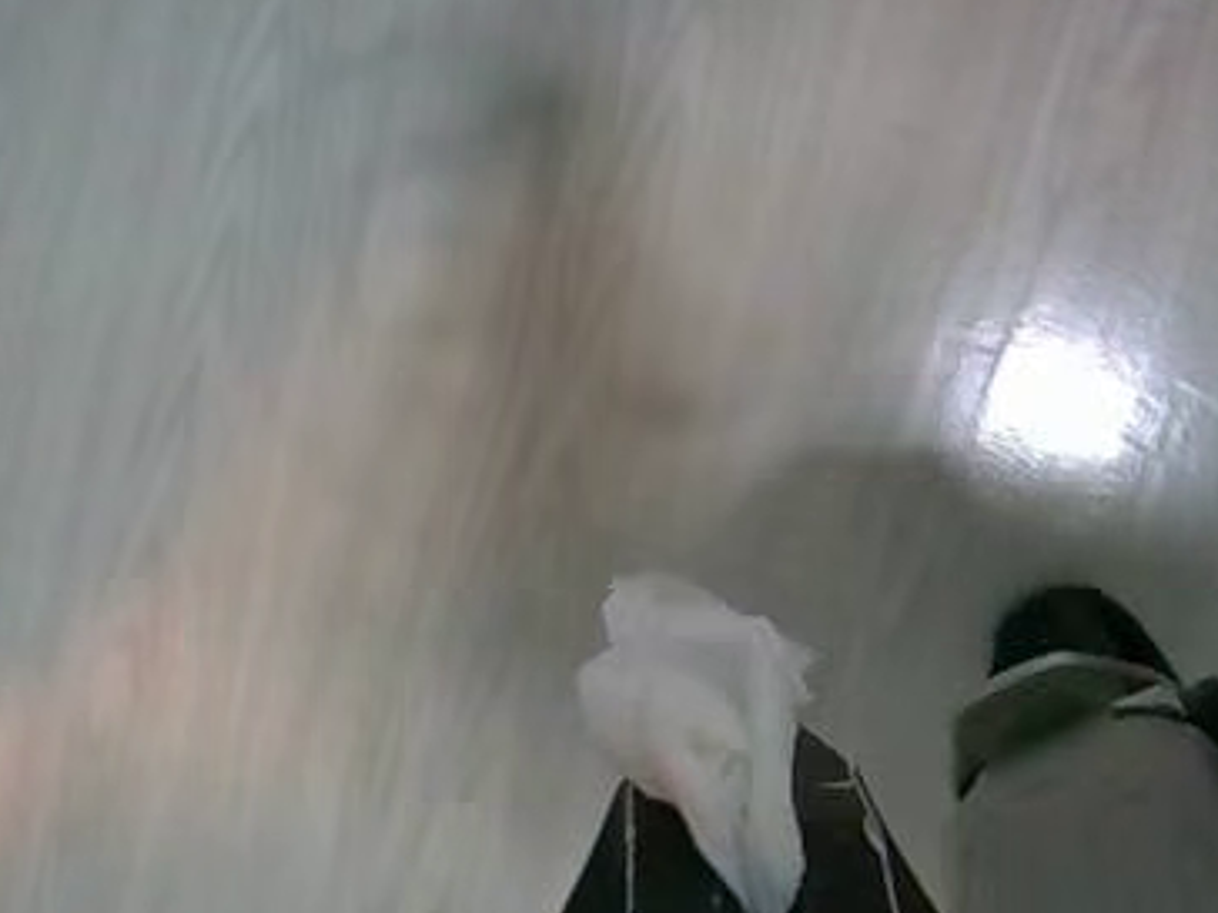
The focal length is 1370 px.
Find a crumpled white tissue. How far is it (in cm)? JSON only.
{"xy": [697, 710], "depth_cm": 8.9}
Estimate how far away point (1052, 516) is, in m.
0.579
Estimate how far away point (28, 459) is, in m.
0.659
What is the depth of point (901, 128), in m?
0.562
